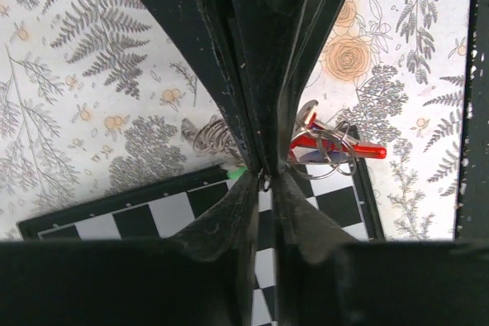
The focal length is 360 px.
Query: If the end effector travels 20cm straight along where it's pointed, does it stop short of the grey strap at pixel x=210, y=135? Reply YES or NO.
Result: NO.
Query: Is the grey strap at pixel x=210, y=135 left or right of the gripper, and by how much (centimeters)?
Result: 5.5cm left, more or less.
